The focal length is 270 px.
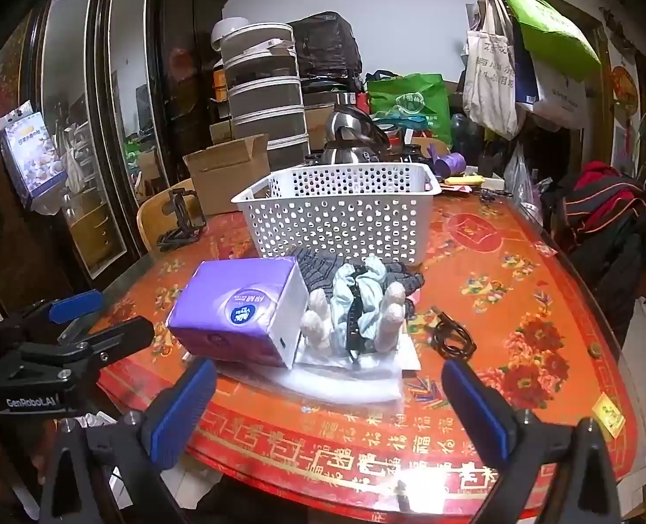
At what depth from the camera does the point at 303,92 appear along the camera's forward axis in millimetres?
1030

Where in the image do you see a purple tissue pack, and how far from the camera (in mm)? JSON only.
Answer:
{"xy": [240, 311], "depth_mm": 214}

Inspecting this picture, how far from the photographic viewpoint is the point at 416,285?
0.31 m

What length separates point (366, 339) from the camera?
9.09 inches

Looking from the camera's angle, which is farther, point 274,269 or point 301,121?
point 301,121

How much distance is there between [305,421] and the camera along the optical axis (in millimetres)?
208

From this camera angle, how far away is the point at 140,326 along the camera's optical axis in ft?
0.40

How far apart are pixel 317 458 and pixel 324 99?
120.9 centimetres

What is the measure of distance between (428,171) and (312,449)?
418 millimetres

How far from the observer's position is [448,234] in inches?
18.28

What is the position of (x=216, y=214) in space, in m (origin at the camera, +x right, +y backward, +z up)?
(-0.314, -0.743, 0.144)

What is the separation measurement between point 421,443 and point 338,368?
10.4 centimetres

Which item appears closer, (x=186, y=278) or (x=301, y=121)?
(x=186, y=278)

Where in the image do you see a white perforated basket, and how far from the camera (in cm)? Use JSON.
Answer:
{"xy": [341, 207], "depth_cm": 33.8}

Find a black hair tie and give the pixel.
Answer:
(453, 336)

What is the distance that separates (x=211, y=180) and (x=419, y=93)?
95.0cm

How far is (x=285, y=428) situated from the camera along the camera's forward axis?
203mm

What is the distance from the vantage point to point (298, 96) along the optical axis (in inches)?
28.79

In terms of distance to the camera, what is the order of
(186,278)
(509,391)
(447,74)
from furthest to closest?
(447,74)
(186,278)
(509,391)

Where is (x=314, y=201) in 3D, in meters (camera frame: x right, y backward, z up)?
(-0.012, -0.342, 0.079)

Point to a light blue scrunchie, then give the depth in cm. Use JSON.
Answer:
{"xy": [372, 300], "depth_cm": 23.7}
